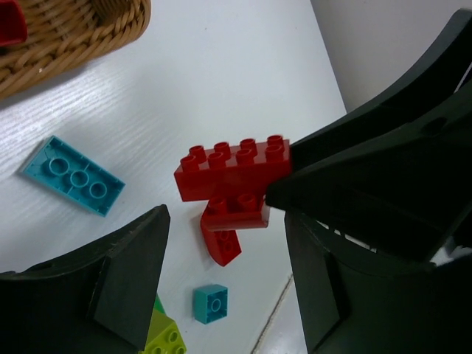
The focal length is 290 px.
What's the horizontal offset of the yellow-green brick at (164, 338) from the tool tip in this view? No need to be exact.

Should be 51 millimeters to the left.

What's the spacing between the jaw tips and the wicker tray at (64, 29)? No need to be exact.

About 193 millimeters straight-line.

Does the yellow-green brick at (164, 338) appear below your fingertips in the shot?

Yes.

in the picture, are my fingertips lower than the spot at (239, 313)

No.

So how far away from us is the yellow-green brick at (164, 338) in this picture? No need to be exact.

Its depth is about 222 millimeters.

